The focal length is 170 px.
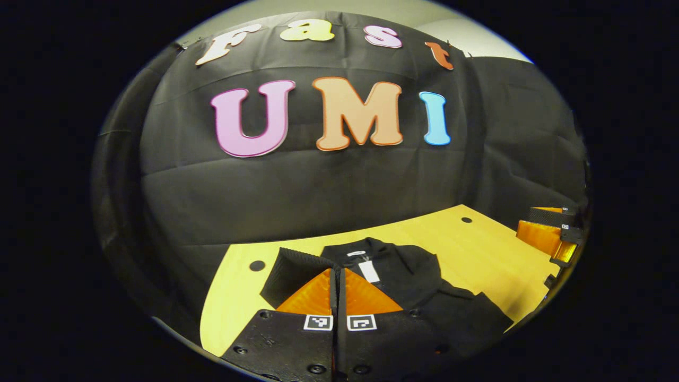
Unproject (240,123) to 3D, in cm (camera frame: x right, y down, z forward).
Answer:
(-31.8, -25.3, 43.1)

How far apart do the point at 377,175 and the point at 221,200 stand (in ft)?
1.864

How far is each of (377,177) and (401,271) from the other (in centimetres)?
36.8

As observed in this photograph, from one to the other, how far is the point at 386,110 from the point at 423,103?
0.188m

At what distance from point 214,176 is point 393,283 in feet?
2.098

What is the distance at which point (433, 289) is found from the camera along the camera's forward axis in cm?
27.1

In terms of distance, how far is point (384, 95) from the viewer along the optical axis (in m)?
0.483

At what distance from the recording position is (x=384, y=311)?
0.071 meters

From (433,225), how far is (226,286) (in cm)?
73.7

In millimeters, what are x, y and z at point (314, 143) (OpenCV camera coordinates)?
(-78, -176, 501)

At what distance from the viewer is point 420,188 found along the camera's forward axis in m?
0.650

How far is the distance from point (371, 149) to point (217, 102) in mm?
588

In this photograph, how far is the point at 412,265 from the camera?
0.370 meters

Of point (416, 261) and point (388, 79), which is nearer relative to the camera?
point (416, 261)

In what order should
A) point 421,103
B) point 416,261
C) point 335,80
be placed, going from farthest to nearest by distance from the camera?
point 421,103 → point 335,80 → point 416,261

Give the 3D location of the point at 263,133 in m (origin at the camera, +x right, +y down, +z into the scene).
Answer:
(-0.236, -0.210, 0.458)

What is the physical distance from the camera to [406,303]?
0.257 m

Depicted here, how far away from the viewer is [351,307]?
0.077 metres

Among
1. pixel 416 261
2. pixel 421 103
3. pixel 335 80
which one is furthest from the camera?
pixel 421 103

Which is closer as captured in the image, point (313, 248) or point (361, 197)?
point (313, 248)

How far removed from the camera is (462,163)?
2.171 feet

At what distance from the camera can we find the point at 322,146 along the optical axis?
0.506 metres
